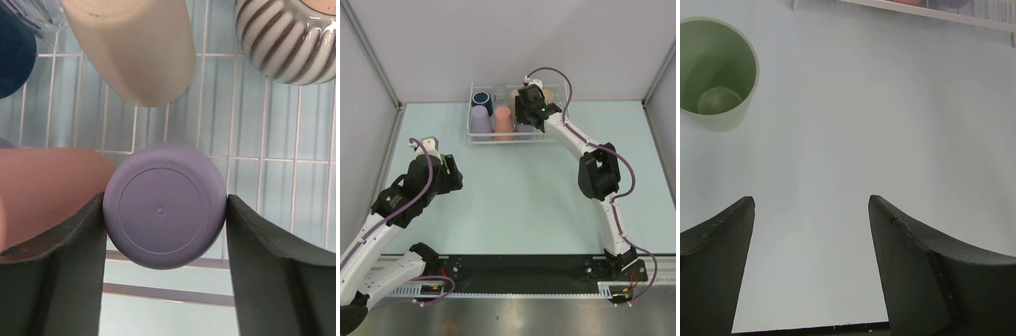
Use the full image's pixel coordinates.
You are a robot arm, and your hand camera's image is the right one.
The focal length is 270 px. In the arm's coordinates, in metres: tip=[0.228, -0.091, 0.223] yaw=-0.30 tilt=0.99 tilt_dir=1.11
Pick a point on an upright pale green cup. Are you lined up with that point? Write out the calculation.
Upright pale green cup: pixel (704, 72)
Going straight down, the gripper lands at: (775, 198)
Error right in the image: about -0.084 m
Error up in the image: about 0.143 m
Image right, in the arm's axes = (cos(yaw), sin(yaw)) = (cos(-0.30), sin(-0.30)) = (0.955, -0.296)
Image up, in the arm's axes = (-sin(yaw), cos(yaw)) = (0.296, 0.955)
Move = error right * image right + error up * image up = -0.084 * (0.955, -0.296) + 0.143 * (0.296, 0.955) = (-0.038, 0.161) m
Goal = tip + move = (0.228, -0.091) + (-0.038, 0.161) = (0.190, 0.070) m
Distance to move = sqrt((-0.038)^2 + 0.161^2) = 0.165 m
Lined up (within 0.02 m)? 0.165 >= 0.02, so no
